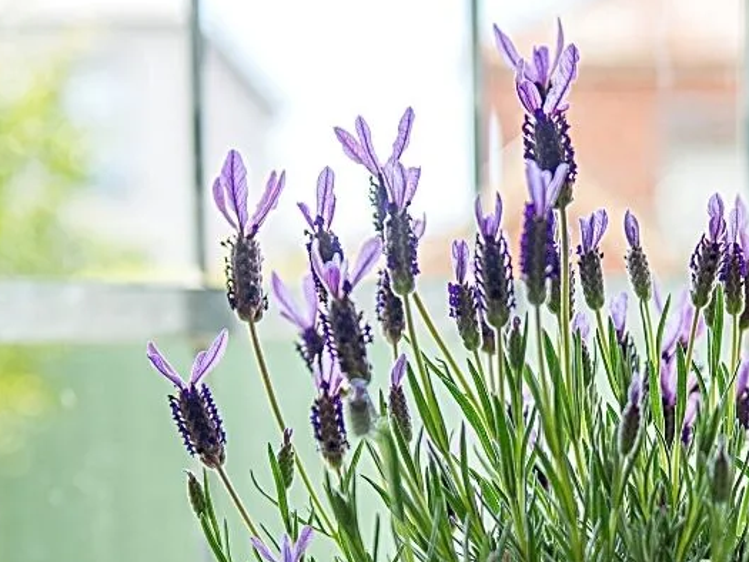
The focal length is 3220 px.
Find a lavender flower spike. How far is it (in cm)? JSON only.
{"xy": [544, 103], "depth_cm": 104.4}
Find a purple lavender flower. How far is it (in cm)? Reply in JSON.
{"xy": [390, 196], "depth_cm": 104.2}
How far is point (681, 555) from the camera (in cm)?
105.6
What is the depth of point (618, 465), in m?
1.052
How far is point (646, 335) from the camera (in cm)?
110.7
